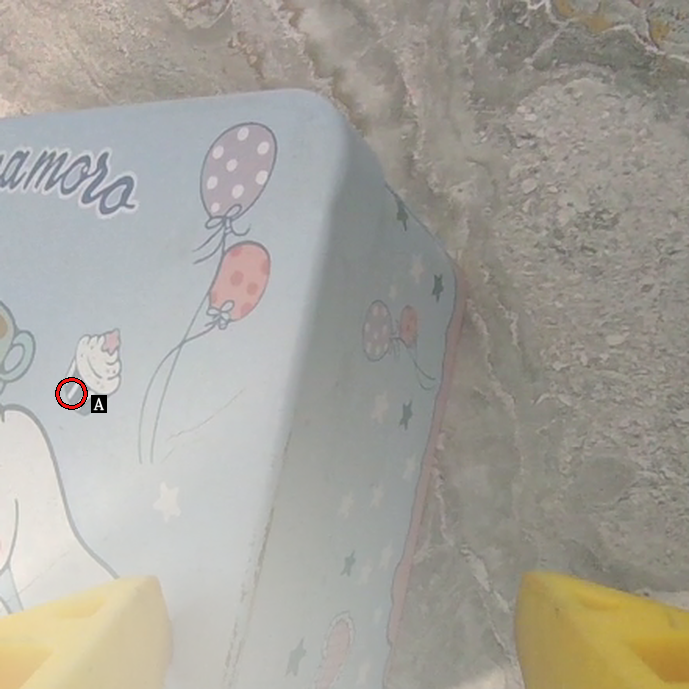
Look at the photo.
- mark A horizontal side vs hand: Left.
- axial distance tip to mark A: 31 mm.
